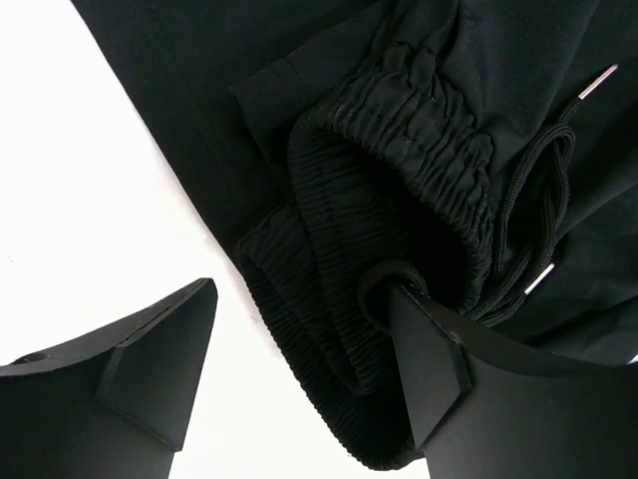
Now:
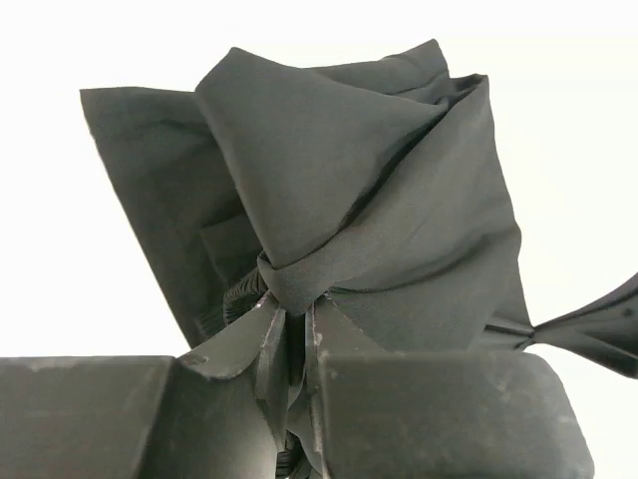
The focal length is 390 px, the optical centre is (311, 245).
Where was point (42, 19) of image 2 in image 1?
out of view
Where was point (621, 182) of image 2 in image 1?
out of view
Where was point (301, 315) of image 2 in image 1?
moved
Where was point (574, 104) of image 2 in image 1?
out of view
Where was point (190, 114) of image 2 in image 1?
out of view
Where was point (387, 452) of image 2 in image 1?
on the gripper
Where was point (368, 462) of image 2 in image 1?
on the gripper
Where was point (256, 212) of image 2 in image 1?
moved
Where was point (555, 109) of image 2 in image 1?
out of view
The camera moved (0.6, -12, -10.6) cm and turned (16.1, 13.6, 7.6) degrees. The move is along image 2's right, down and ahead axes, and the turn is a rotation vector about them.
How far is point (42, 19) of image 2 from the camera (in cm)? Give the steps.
Same point in image 1: out of view, so can't triangulate
Depth ≈ 18.8 cm
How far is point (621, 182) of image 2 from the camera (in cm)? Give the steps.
Same point in image 1: out of view, so can't triangulate
Depth ≈ 41.7 cm
